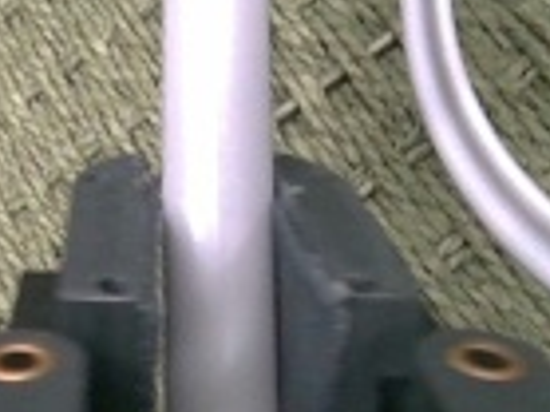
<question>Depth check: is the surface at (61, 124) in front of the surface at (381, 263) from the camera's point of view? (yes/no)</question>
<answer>No</answer>
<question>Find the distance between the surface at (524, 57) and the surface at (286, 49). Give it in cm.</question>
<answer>About 5.1 cm, straight-line.</answer>
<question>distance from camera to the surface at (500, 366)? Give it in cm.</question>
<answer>About 7.6 cm.</answer>
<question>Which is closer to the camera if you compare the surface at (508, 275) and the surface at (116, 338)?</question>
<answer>Pretty sure it's the surface at (116, 338).</answer>
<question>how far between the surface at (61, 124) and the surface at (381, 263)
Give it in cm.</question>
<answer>Close to 14.5 cm.</answer>
